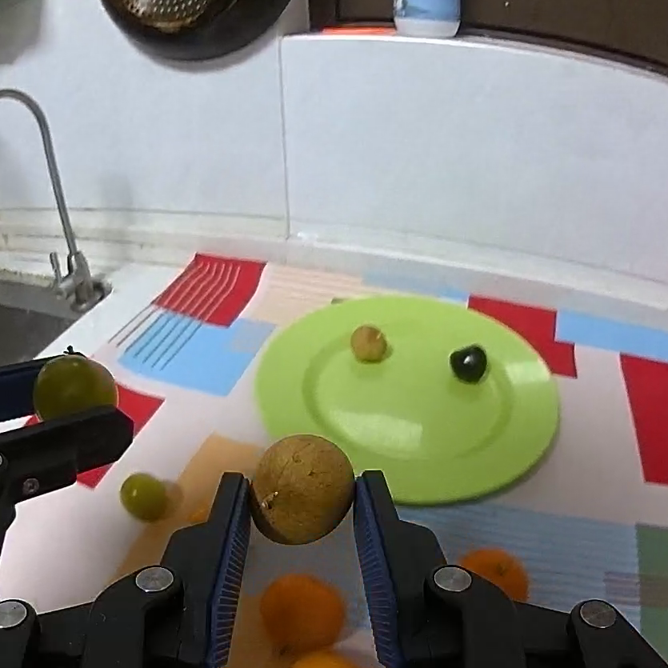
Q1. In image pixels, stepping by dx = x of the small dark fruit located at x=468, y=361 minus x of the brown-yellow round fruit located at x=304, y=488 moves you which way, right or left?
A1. Right

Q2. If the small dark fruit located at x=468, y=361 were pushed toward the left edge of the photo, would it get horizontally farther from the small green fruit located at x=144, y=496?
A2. No

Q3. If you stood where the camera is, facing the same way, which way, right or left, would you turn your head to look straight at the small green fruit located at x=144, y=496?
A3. Left

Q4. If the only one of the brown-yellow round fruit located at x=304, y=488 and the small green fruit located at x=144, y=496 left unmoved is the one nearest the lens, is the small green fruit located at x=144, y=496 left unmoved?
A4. No

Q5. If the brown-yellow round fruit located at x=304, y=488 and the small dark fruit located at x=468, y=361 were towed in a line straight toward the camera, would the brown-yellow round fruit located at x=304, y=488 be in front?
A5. Yes

